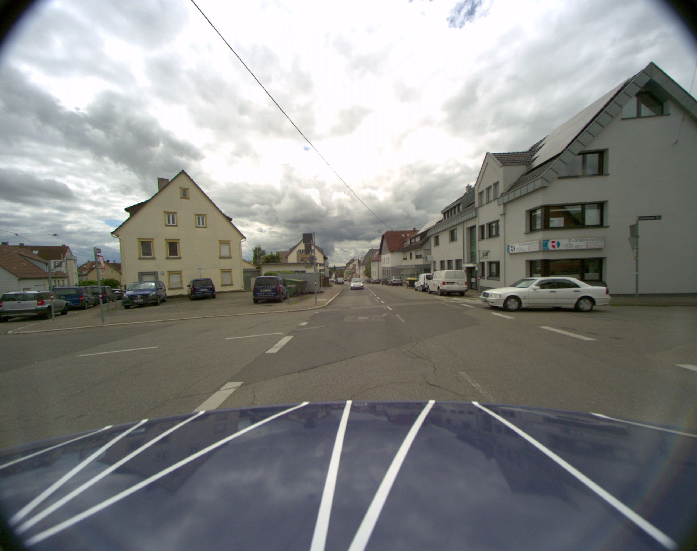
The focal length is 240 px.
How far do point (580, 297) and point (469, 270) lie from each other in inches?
538

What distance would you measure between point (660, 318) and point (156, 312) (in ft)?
74.2

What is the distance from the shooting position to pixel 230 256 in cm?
2679

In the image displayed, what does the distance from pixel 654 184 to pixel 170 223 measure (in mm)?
38309

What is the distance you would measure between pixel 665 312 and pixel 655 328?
484 centimetres

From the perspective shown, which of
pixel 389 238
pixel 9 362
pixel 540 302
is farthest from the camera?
pixel 389 238

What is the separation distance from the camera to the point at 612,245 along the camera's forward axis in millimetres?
13107

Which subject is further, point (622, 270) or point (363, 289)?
point (363, 289)

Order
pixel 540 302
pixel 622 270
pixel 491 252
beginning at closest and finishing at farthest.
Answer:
pixel 540 302 → pixel 622 270 → pixel 491 252

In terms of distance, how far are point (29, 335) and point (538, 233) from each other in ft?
78.9

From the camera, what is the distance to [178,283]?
2418 centimetres

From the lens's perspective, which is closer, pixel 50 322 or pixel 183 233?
pixel 50 322

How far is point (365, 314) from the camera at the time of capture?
10156mm

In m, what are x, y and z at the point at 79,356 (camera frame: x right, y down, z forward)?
(-6.88, 1.98, 6.22)

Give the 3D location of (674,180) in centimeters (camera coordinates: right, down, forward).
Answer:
(1664, -500, 1255)

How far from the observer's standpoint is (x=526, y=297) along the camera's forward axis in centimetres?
990

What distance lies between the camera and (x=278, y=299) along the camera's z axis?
1555cm

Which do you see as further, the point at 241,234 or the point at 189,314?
the point at 241,234

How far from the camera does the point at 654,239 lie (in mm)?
12822

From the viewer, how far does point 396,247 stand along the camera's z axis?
59.5m

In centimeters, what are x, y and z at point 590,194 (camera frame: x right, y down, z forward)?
(1286, -448, 1306)

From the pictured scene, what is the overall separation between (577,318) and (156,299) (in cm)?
2332

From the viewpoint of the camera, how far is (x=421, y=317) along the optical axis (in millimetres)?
9009
